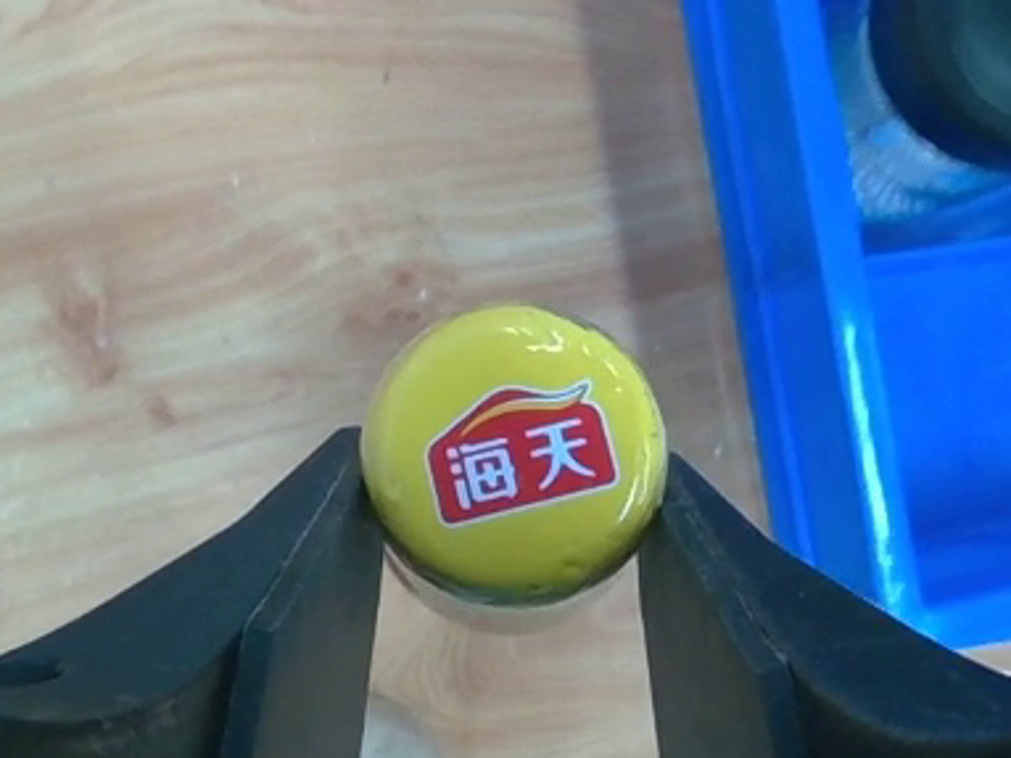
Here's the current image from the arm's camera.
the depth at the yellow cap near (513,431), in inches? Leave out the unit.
4.7
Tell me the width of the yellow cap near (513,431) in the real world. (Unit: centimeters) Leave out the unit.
3.2
